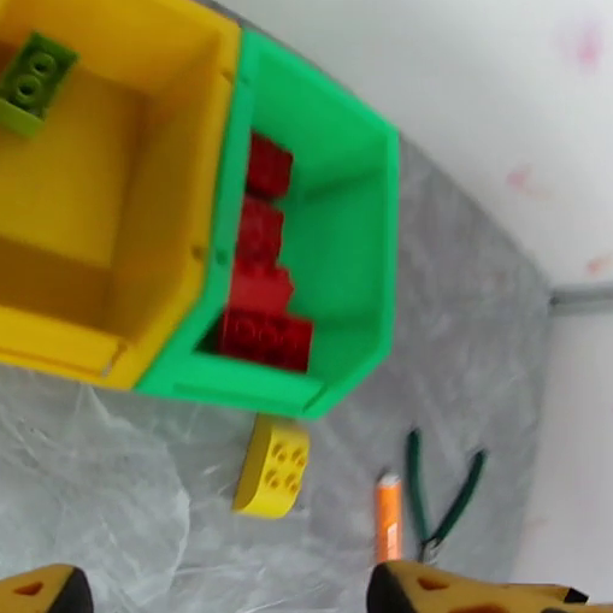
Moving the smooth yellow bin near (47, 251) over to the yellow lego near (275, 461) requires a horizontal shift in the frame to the right.
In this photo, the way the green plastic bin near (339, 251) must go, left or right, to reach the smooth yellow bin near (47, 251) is left.
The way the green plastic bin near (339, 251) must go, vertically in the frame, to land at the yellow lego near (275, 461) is down.
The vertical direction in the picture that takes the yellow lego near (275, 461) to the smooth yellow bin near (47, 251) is up.
